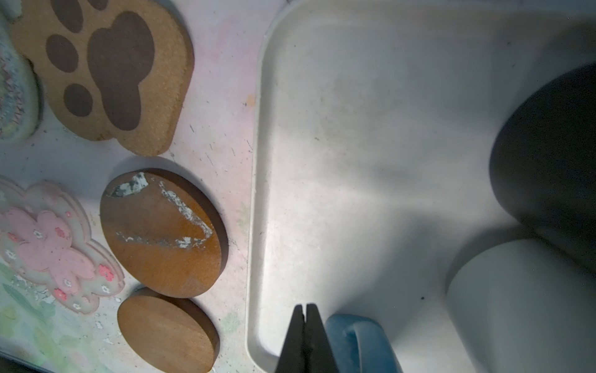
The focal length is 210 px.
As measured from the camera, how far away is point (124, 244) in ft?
0.589

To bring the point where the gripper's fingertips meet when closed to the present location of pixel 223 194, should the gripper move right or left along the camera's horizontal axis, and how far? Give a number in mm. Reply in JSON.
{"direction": "left", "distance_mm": 59}

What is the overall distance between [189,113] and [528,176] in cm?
19.2

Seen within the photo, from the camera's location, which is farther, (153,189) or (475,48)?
(153,189)

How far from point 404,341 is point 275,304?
0.354ft

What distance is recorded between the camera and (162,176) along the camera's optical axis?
0.497ft

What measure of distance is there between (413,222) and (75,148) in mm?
263

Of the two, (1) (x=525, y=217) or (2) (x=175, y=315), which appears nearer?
(1) (x=525, y=217)

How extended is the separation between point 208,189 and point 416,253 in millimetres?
154

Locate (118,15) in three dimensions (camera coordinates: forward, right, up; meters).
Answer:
(0.124, -0.109, 0.099)

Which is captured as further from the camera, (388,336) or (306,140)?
(388,336)

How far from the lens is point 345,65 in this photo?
0.114 metres

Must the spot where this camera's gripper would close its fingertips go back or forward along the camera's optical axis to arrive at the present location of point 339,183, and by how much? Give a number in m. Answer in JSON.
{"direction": "forward", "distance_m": 0.041}

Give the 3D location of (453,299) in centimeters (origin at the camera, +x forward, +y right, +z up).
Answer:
(13.4, 9.7, -6.3)

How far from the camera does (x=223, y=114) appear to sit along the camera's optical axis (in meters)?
0.137

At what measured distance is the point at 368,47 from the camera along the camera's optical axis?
109 millimetres

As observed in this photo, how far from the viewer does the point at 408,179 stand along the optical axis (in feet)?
0.416

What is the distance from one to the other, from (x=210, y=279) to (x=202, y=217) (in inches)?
2.15

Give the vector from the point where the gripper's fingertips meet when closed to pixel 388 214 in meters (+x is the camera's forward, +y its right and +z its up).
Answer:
(0.042, 0.057, 0.039)

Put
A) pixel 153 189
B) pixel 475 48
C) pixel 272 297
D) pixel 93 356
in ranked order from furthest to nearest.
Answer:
pixel 93 356, pixel 272 297, pixel 153 189, pixel 475 48

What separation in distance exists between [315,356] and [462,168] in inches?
4.69

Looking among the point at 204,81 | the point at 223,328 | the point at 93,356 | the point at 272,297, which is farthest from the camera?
the point at 93,356

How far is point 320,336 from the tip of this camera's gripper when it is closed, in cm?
2.2

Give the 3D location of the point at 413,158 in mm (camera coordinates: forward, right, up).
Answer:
(122, 65, 20)

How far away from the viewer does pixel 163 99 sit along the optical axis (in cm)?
13.6

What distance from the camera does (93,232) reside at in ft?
0.643

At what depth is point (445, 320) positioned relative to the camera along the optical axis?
0.155 meters
